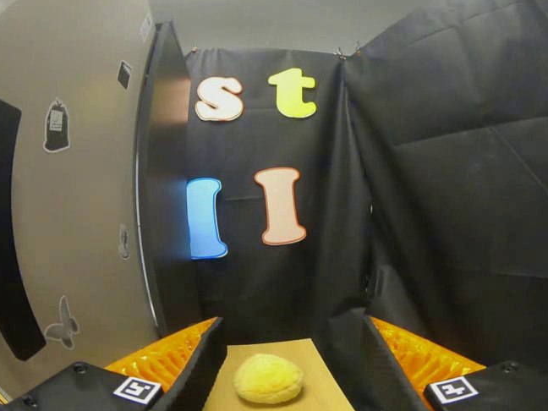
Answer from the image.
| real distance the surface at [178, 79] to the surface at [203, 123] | 37.8 cm. |
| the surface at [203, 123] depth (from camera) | 89.3 cm. |
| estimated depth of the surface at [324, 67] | 99.7 cm. |
